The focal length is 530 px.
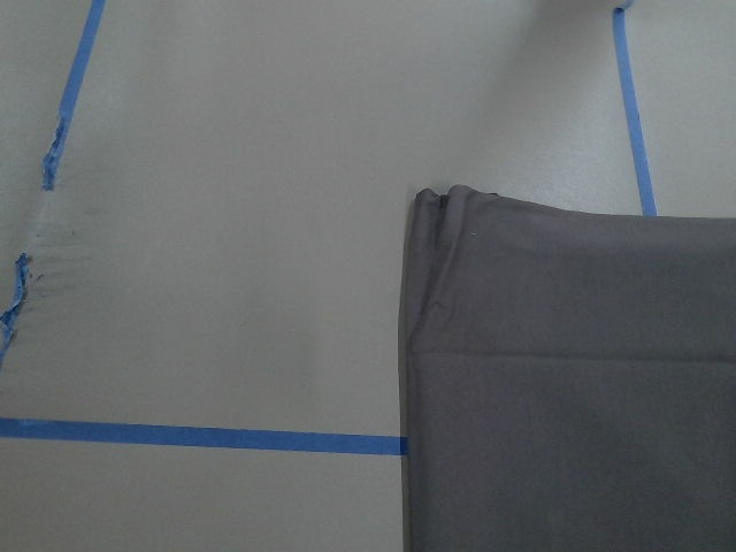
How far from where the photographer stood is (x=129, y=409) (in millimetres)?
292

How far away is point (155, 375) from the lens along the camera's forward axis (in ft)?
0.985

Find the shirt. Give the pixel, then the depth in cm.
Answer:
(575, 381), 31.6 cm

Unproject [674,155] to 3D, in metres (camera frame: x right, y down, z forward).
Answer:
(0.220, -0.089, 0.384)

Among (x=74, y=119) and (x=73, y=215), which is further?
(x=74, y=119)

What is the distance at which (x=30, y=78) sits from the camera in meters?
0.364

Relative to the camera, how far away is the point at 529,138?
14.90 inches

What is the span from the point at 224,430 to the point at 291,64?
0.839ft

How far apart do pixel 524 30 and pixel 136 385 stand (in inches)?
14.74

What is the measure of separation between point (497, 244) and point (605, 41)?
0.206m

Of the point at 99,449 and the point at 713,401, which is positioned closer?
the point at 99,449

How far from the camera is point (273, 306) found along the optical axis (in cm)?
32.0

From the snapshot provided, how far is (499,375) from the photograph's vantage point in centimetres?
31.3

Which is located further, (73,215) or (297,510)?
(73,215)

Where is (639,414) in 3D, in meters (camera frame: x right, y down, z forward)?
(0.158, 0.079, 0.312)

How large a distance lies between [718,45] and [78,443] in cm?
53.4

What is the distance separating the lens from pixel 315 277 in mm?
328

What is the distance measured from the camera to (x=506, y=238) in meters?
0.346
